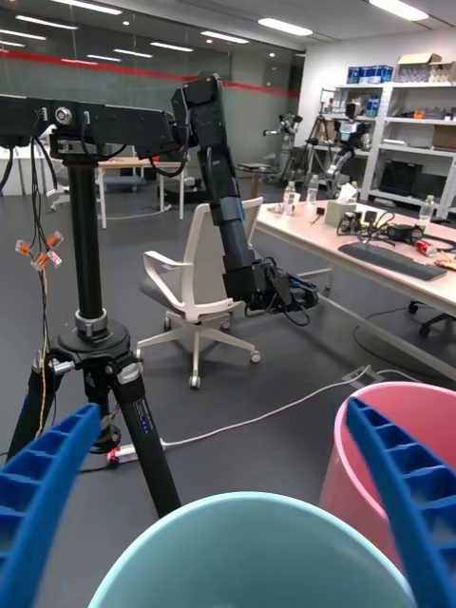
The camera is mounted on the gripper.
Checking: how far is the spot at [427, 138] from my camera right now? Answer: ~6.20m.
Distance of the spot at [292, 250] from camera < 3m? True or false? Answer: False.
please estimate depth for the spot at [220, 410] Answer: ~1.80m.
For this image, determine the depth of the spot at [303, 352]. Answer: ~2.30m.
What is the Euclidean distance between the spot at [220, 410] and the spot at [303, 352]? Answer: ~0.74m.
